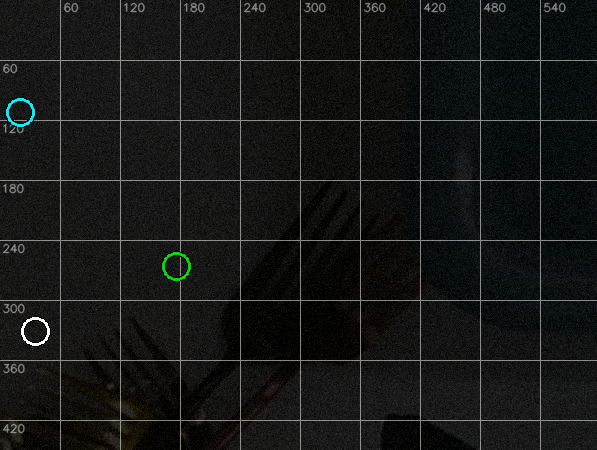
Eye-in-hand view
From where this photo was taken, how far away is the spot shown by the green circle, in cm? That's 27.3 cm.
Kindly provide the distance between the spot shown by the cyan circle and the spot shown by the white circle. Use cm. My estimate is 7.3 cm.
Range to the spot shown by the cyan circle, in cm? 27.8 cm from the camera.
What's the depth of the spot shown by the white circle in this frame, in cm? Estimated at 26.9 cm.
